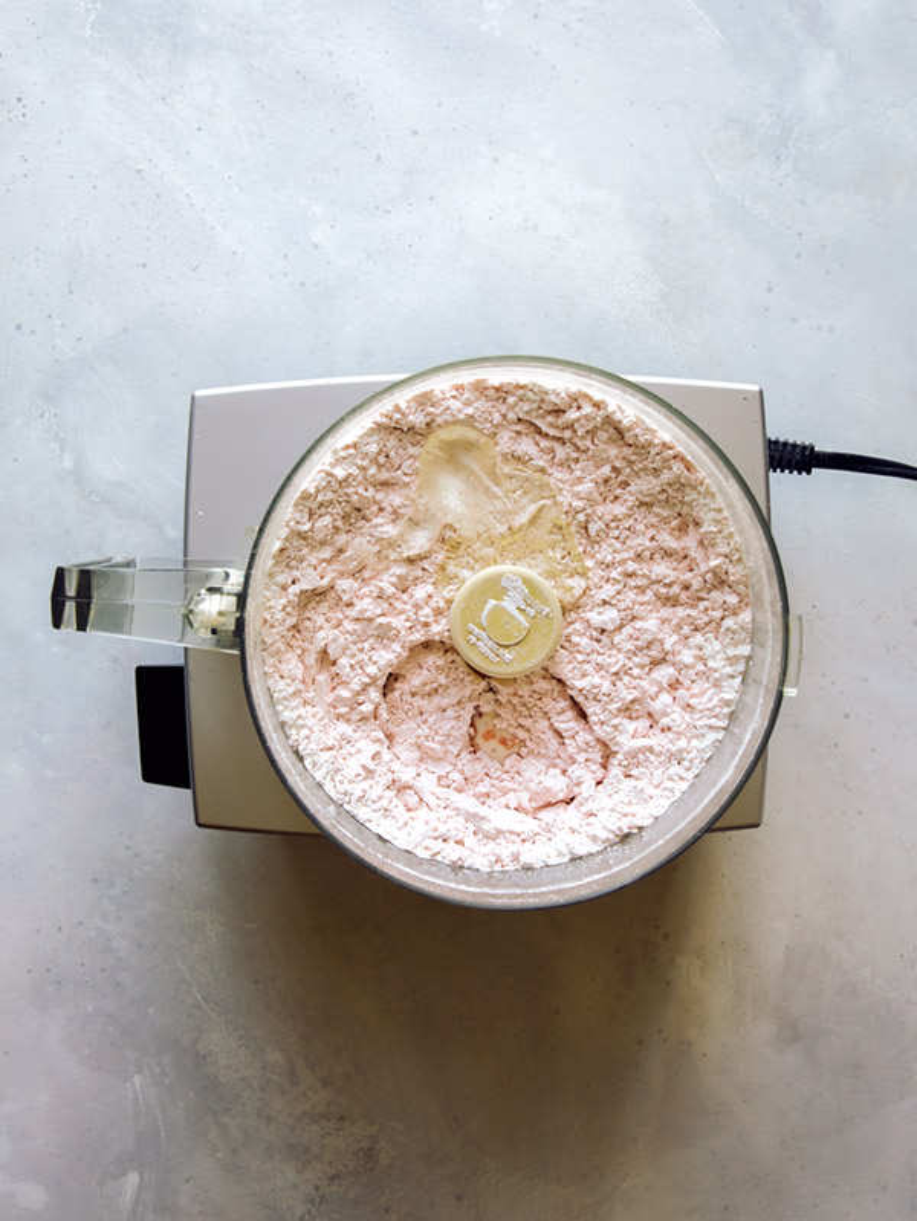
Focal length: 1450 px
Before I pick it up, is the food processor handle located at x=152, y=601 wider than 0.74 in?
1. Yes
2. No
1

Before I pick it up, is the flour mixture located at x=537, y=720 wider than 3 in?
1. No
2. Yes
2

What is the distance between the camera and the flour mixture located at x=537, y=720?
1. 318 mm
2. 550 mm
2

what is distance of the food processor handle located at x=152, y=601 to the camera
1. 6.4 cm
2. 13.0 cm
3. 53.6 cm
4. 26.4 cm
3

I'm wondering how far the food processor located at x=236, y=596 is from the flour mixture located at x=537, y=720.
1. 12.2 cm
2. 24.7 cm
1

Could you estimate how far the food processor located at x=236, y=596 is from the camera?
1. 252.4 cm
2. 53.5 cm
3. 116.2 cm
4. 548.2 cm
2

